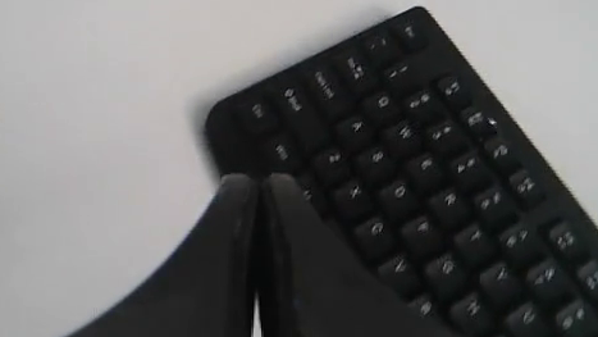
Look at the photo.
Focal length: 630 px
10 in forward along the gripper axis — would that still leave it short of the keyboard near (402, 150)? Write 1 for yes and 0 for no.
0

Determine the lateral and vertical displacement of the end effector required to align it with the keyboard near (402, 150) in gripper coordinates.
right by 3.0 in, down by 2.7 in

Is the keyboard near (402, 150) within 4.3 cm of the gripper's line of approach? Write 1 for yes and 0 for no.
0

